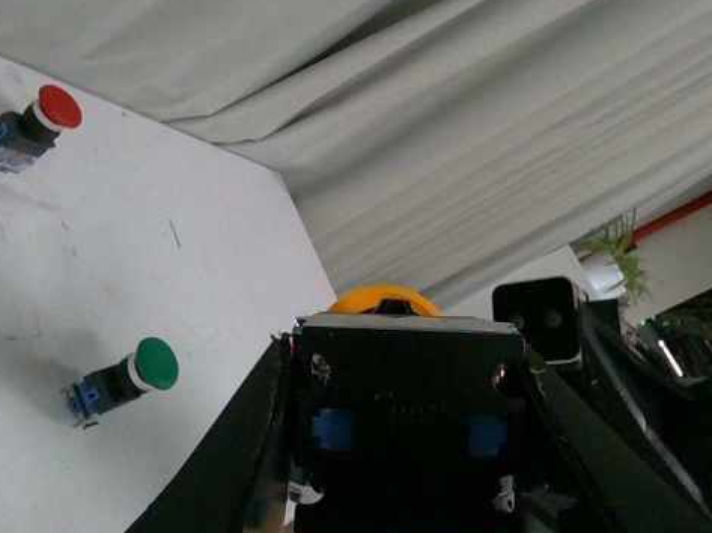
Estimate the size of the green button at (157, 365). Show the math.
Real span: about 3.3 cm
Endpoints: (157, 339), (157, 387)
Span in the image = 387 - 339 = 48 px
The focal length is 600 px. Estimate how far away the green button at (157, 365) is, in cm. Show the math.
Distance = focal length * real span / span in the image = 600 * 3.3 / 48 = 41.2 cm
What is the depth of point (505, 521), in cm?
8.4
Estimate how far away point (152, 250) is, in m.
0.60
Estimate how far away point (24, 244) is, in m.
0.46
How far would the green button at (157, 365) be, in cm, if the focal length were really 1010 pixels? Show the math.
Distance = focal length * real span / span in the image = 1010 * 3.3 / 48 = 69.4 cm
